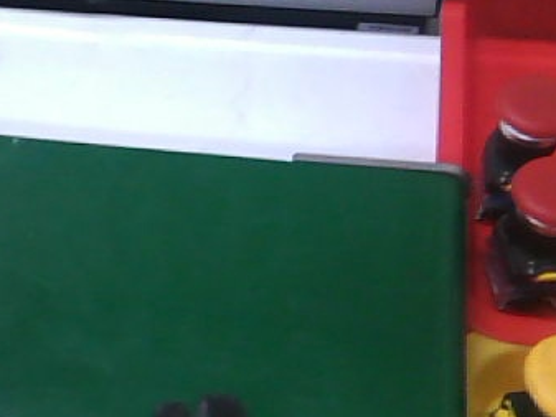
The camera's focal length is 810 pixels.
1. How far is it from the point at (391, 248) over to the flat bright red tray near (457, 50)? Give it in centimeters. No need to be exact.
I get 18 centimeters.
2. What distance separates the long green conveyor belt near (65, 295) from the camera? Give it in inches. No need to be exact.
Maybe 13 inches.
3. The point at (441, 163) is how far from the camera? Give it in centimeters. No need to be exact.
About 38 centimeters.
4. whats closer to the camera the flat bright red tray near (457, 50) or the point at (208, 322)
It looks like the point at (208, 322) is nearer.
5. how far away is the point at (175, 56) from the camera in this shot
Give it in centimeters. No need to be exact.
Estimated at 53 centimeters.
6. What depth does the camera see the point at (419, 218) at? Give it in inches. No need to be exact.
The depth is 14 inches.
